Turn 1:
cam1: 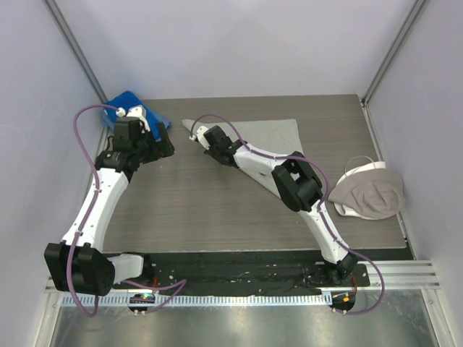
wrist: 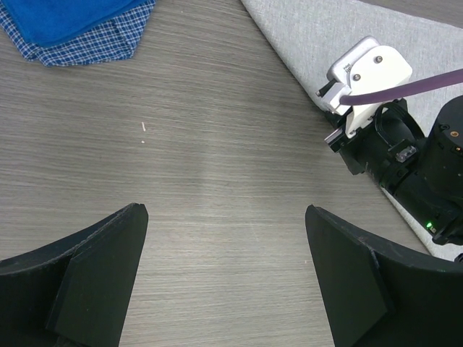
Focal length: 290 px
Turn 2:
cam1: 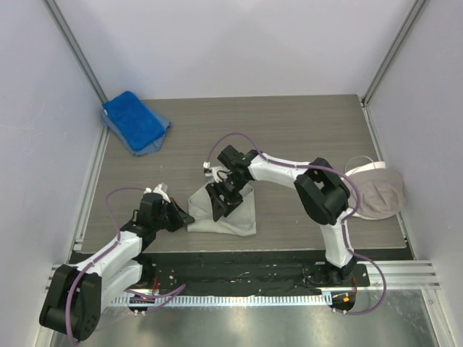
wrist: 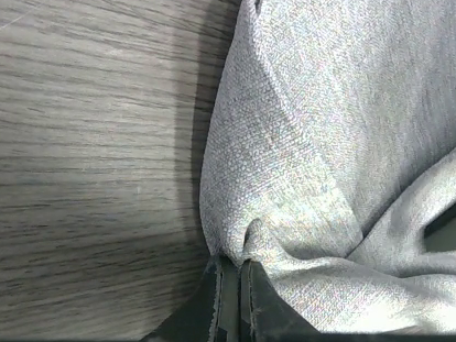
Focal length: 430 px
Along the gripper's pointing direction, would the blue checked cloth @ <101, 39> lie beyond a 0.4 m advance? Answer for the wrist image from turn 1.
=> No
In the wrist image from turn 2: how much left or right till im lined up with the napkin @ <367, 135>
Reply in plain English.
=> 0.056 m to the right, approximately.
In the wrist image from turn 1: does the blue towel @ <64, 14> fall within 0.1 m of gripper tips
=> No
